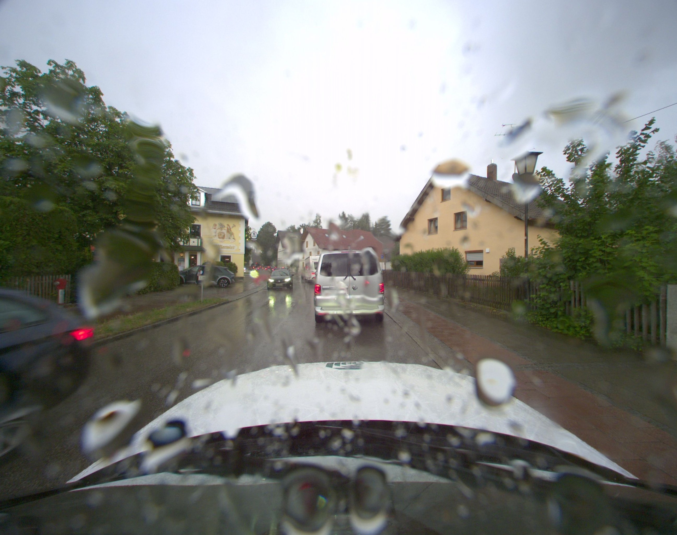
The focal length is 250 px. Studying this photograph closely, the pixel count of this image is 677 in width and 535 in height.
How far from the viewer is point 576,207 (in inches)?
207

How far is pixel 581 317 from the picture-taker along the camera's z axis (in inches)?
196

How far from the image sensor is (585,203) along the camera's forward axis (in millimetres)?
5115

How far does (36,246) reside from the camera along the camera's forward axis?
7830 millimetres

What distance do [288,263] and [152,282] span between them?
190 ft

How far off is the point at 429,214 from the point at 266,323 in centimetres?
1662

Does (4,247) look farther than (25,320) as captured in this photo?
Yes

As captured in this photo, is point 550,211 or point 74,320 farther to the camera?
point 550,211

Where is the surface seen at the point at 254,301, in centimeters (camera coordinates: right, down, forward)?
(-420, 164, 1198)

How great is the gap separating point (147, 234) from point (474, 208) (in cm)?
1843

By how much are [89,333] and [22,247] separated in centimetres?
813

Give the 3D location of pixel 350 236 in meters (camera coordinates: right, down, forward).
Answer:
(1.46, -6.09, 53.46)

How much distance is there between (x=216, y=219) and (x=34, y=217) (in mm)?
18837

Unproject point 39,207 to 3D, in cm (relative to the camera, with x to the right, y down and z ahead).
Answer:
(-907, -174, 755)

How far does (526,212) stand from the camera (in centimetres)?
641

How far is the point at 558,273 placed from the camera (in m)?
5.60

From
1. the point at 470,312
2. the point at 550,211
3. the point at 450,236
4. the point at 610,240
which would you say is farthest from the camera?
the point at 450,236

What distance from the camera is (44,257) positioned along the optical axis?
25.9 ft

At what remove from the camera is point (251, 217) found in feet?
89.3

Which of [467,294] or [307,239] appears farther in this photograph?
[307,239]

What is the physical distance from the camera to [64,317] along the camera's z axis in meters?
2.57

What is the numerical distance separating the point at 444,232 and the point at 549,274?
13246mm

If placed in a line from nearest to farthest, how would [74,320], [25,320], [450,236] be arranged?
[25,320] → [74,320] → [450,236]
